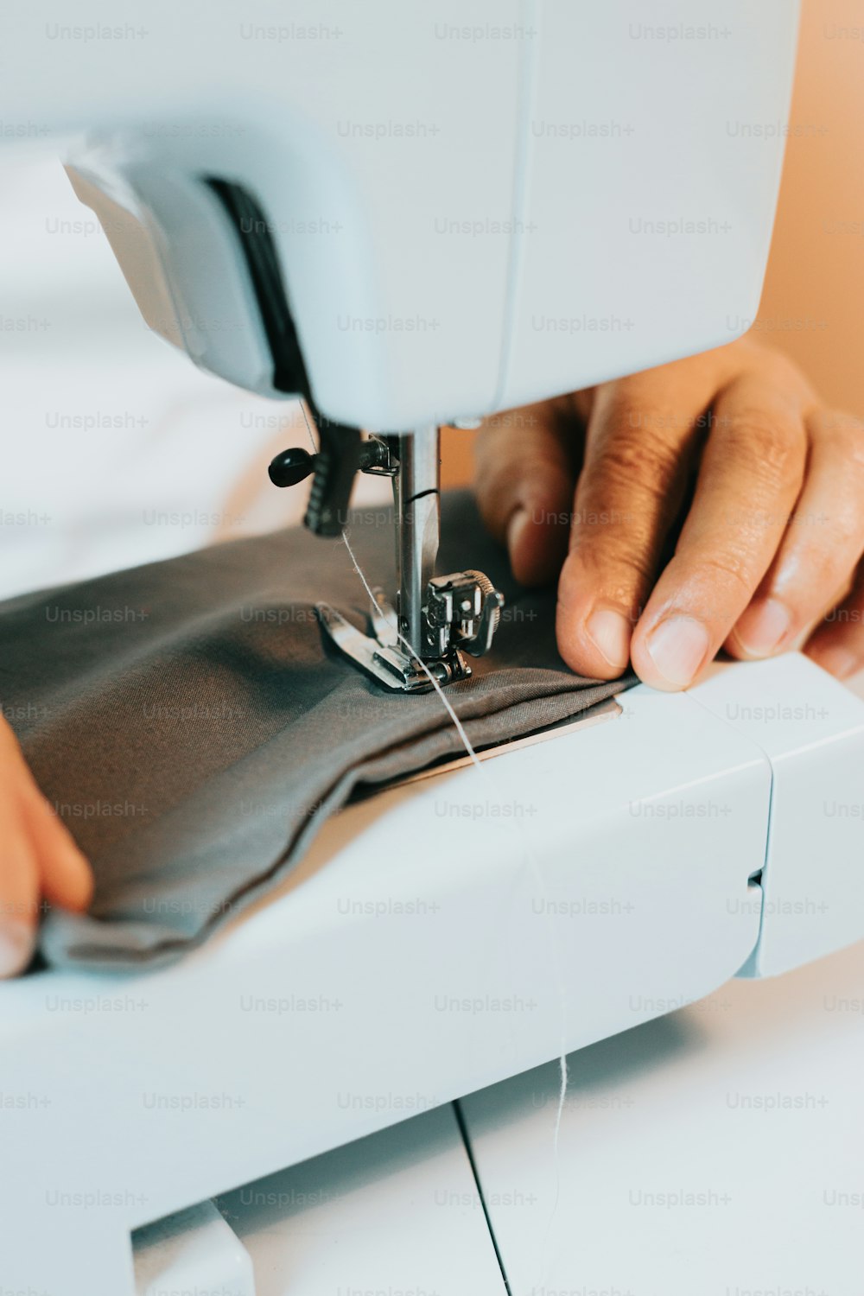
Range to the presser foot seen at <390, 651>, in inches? Close to 14.8 in.
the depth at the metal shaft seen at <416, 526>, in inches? It's about 14.3 in away.
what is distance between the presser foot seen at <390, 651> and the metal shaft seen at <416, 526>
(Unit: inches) They're about 1.1 in apart.
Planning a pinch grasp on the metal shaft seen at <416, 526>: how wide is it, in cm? Somewhere near 0.8 cm.
